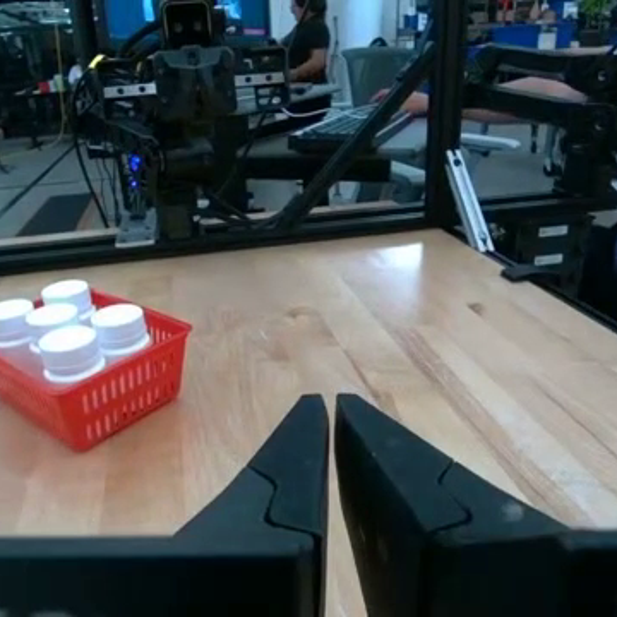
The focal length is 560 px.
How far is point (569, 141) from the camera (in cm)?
80.7
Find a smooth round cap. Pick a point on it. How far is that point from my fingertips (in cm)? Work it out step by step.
Where the fingertips would meet: pixel (325, 411), depth ~ 11.0 cm
Smooth round cap: pixel (69, 343), depth ~ 35.7 cm
Forward = object depth - fingertip depth = 35.7 - 11.0 = 24.7 cm
Right of the fingertips ~ -14.2 cm
Down from the fingertips ~ 0.0 cm
Distance = sqrt(forward**2 + right**2 + down**2) = sqrt(24.7**2 + (-14.2)**2 + 0.0**2) = 28.5 cm
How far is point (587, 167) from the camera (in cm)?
78.9
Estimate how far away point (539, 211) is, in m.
0.788
